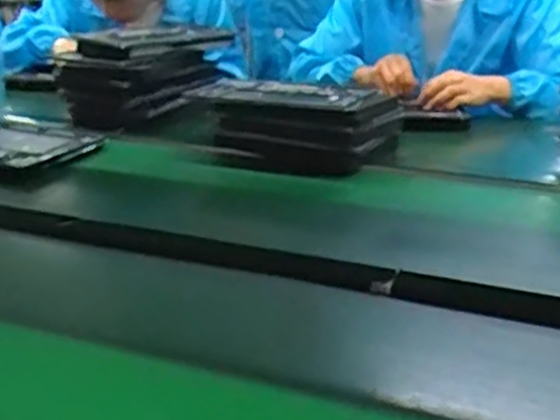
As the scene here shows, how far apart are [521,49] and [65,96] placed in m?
0.838

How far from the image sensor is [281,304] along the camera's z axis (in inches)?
26.67

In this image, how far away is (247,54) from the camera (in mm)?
1628

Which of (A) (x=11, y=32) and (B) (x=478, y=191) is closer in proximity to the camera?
(B) (x=478, y=191)

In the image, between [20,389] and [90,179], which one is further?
[90,179]

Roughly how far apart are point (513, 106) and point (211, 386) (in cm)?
91.2

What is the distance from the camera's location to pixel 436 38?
55.00 inches

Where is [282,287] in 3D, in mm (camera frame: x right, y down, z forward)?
(2, 74, 695)

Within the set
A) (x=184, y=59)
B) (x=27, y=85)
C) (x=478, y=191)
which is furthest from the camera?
(x=27, y=85)

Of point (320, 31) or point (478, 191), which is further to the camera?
point (320, 31)

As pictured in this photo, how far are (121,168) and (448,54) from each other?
2.273 ft

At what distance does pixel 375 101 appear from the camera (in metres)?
1.050

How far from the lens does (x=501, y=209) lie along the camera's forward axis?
884mm

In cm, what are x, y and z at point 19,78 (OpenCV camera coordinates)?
(-54.6, -27.7, 153.4)

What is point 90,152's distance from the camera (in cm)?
109.9

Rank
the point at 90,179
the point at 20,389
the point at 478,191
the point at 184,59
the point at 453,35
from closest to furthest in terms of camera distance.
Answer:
the point at 20,389 < the point at 478,191 < the point at 90,179 < the point at 184,59 < the point at 453,35

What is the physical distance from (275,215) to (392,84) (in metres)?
0.401

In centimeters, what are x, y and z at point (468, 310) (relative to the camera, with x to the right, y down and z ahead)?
(17.3, 9.2, 65.4)

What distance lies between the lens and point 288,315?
2.193 ft

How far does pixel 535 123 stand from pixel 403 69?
254 millimetres

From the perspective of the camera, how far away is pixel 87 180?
1.060 m

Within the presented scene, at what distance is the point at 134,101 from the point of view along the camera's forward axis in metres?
1.237

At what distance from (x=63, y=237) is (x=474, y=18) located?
89.4 cm
